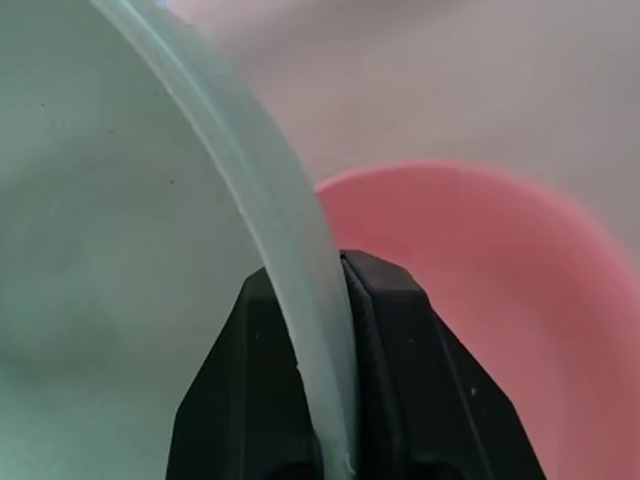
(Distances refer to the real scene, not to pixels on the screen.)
How far apart, point to point, are the point at (507, 312) and the point at (251, 337)? Tell me briefly.
Answer: Somewhere around 149 mm.
How far apart, point to point, are the point at (234, 3) and the point at (480, 16)? Tell me briefly.
Answer: Somewhere around 160 mm.
How far apart, point to point, are the point at (3, 390) and the point at (489, 2)? Tell me briefly.
Answer: Somewhere around 255 mm.
